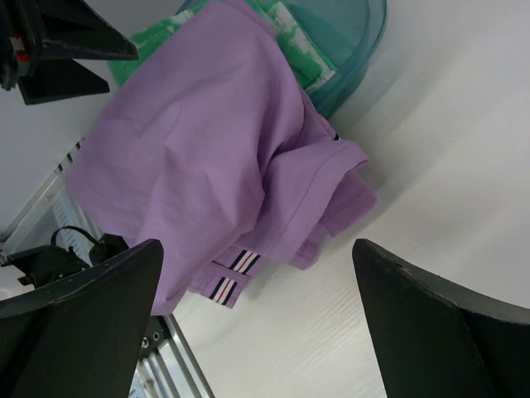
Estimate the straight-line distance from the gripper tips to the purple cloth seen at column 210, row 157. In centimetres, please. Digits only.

12.0

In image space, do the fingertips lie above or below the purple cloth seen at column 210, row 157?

below

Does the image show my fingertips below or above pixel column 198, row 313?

above

